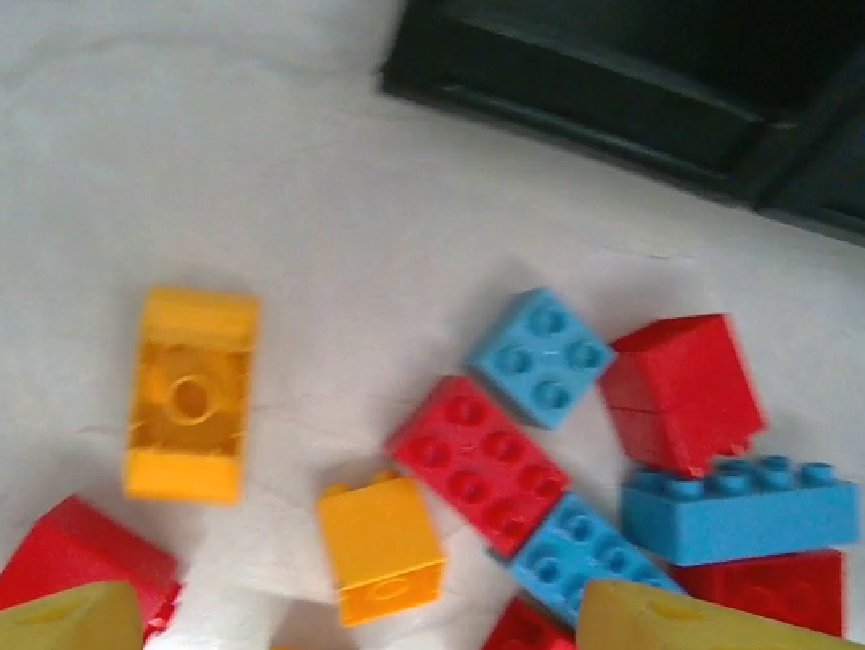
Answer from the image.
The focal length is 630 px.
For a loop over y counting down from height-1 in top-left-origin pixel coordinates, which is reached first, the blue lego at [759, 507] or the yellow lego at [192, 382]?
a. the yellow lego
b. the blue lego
b. the blue lego
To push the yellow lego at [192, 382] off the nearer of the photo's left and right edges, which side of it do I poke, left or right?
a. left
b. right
b. right
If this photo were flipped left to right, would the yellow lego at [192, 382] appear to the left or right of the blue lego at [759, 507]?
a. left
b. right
b. right
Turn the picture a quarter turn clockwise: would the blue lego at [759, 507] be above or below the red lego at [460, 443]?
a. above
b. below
b. below
